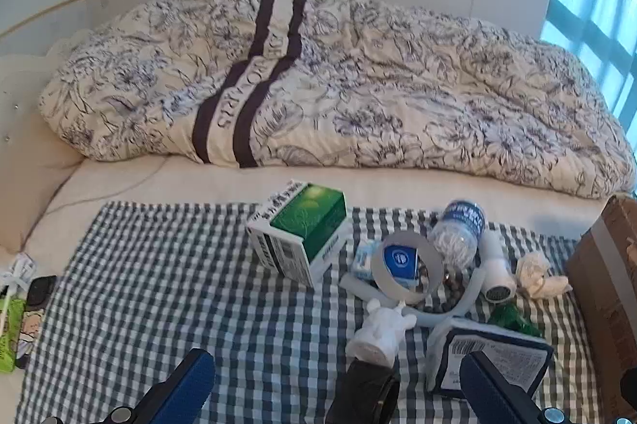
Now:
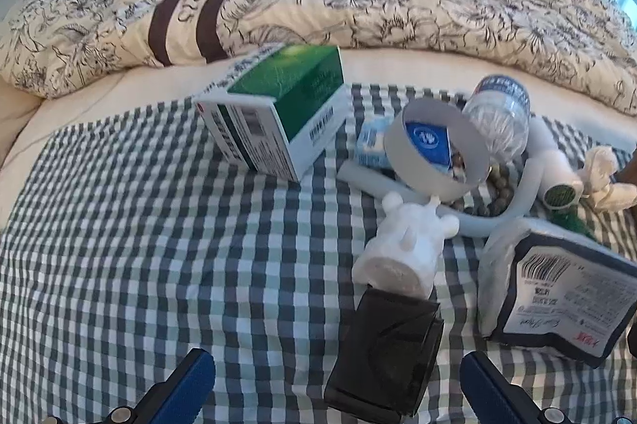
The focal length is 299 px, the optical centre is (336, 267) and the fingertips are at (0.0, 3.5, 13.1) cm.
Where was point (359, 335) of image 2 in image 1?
[347, 387]
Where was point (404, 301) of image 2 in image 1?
[376, 368]
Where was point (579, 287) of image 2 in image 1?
[497, 358]
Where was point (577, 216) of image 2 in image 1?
[515, 306]
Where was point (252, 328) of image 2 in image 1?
[281, 380]
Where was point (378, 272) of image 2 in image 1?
[361, 350]
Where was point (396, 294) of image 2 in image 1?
[372, 363]
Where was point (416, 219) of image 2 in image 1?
[385, 318]
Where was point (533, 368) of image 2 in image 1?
[467, 413]
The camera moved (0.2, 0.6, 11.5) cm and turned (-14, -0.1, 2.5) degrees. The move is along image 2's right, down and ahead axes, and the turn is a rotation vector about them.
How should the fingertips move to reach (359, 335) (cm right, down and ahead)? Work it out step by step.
Match in image 1: (347, 387)
Lens distortion: too large to triangulate
Estimated depth ≈ 14.9 cm
Right of the camera = (x − centre x) × depth / focal length = (359 − 336) × 14.9 / 299 = 1.1 cm
Down from the camera = (y − centre y) × depth / focal length = (335 − 267) × 14.9 / 299 = 3.4 cm
Offset = (right, down, depth) − fingertips = (1.1, 3.4, 14.9) − (0.0, 3.5, 13.1) = (1.1, -0.1, 1.8) cm
Between the fingers? no
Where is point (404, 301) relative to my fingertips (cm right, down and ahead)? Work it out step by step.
Match in image 1: (376, 368)
Lens distortion: small
With the camera's turn undone = (376, 368) rotated by (14, 0.1, -2.5) degrees = (377, 290)
Parallax in x = 377 − 404 = -27 px
Pixels from centre = 377 − 336 = 41 px
Depth = (focal length × move right − pixels from centre × move ahead) / parallax = (299 × 0.2 − 41 × 11.5) / (-27) = (59.8 − 471.5) / (-27) = -411.7 / (-27) = 15.2 cm
Right of the camera = (x − centre x) × depth / focal length = (404 − 336) × 15.2 / 299 = 3.5 cm
Down from the camera = (y − centre y) × depth / focal length = (301 − 267) × 15.2 / 299 = 1.7 cm
Offset = (right, down, depth) − fingertips = (3.5, 1.7, 15.2) − (0.0, 3.5, 13.1) = (3.5, -1.8, 2.1) cm
Between the fingers? no
